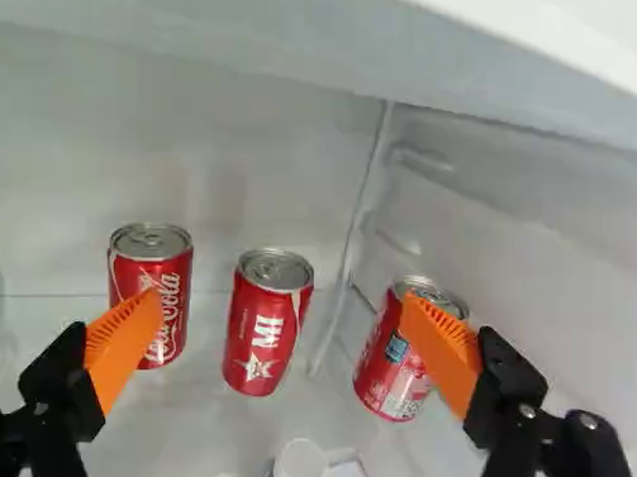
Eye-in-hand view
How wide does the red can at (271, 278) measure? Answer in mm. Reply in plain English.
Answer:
Looks like 52 millimeters.
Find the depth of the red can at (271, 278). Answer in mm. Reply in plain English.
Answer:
Approximately 203 millimeters.
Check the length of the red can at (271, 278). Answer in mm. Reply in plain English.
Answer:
close to 111 millimeters
